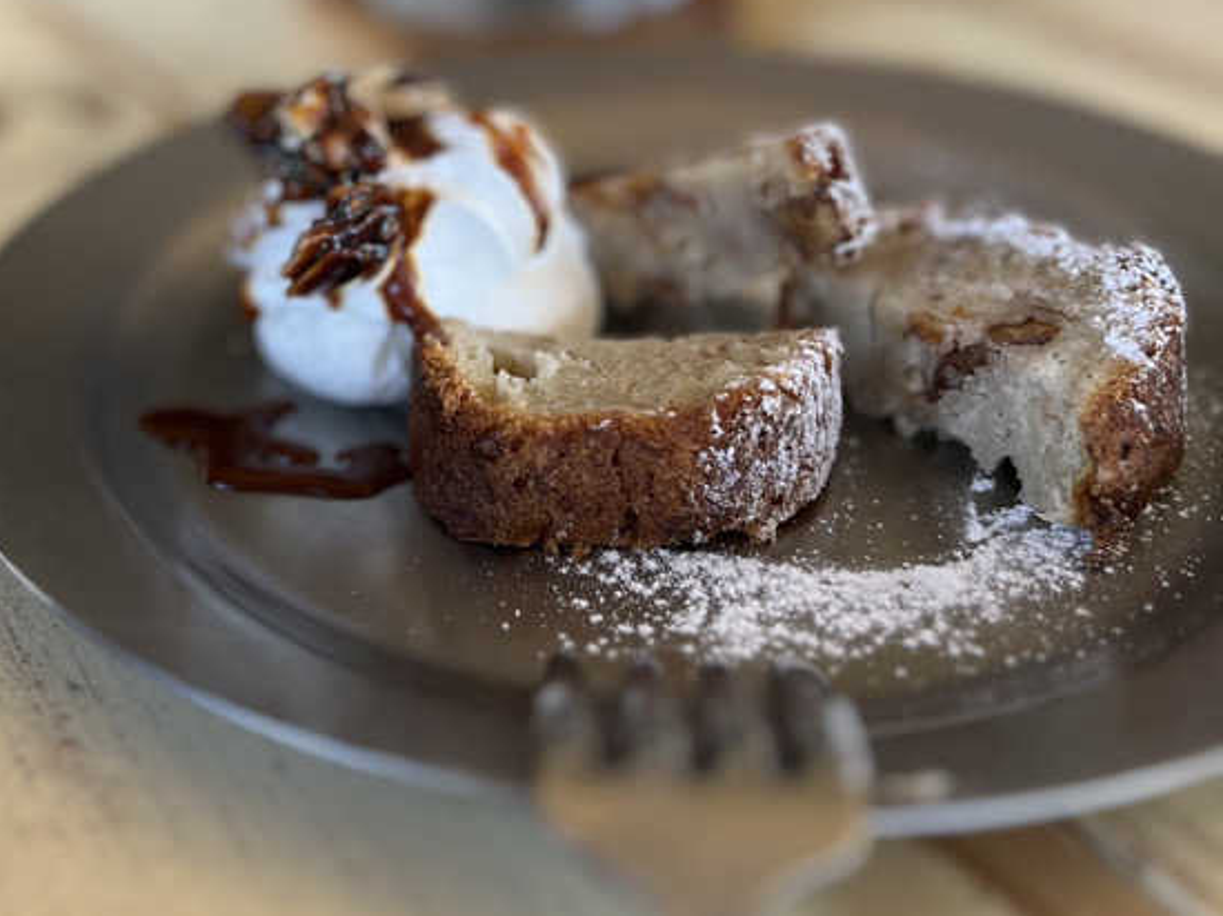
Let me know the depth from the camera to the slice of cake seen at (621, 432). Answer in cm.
The depth is 35.5 cm.
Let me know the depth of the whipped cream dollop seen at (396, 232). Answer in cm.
The depth is 39.1 cm.
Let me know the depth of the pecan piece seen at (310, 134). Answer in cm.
The depth is 40.0 cm.
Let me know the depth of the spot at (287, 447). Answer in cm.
The depth is 38.1 cm.
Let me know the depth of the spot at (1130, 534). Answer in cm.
The depth is 35.1 cm.
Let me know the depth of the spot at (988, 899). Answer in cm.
The depth is 31.9 cm.
